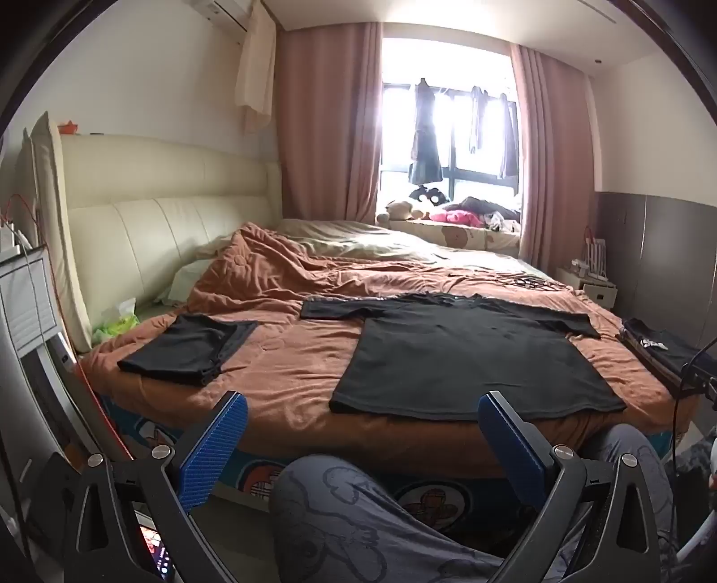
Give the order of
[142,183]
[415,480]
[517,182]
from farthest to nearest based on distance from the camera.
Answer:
1. [517,182]
2. [142,183]
3. [415,480]

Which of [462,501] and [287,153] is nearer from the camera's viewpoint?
[462,501]

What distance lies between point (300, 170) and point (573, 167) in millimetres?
2120

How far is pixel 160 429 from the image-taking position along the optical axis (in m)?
0.374

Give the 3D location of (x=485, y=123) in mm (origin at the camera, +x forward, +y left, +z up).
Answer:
(1863, -1123, 1654)

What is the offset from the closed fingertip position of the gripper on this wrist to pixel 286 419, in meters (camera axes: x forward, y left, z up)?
(0.239, 0.105, -0.125)

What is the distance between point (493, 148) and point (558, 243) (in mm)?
1037

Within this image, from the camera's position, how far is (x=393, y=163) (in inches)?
83.69

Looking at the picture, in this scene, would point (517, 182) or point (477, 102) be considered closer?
point (477, 102)

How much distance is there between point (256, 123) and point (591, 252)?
256.7 centimetres

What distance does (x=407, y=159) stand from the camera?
2.092 metres

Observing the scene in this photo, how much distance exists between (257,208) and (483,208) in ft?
5.601

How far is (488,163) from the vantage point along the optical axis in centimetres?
208.0

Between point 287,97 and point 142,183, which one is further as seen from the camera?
point 287,97

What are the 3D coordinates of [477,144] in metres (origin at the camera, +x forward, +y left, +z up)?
(1.958, -1.042, 1.444)

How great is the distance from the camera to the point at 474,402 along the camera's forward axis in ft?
1.305

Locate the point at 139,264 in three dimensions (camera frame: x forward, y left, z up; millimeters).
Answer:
(652, 681, 139)

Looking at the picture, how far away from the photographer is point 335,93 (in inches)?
60.31

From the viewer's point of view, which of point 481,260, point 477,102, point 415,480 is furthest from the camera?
point 477,102

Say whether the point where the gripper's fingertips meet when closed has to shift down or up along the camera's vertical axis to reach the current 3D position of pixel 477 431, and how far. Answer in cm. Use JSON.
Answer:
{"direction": "down", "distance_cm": 14.1}

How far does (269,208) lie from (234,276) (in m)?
1.108

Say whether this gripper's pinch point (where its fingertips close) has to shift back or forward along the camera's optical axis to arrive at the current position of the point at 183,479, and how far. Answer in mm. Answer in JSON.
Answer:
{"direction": "back", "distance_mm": 72}

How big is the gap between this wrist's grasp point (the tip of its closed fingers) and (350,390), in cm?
31.2

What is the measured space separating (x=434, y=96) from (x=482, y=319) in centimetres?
210.0

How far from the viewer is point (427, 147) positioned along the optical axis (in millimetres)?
1934

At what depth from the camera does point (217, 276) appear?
789 millimetres

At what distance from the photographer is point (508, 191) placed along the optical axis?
7.071 ft
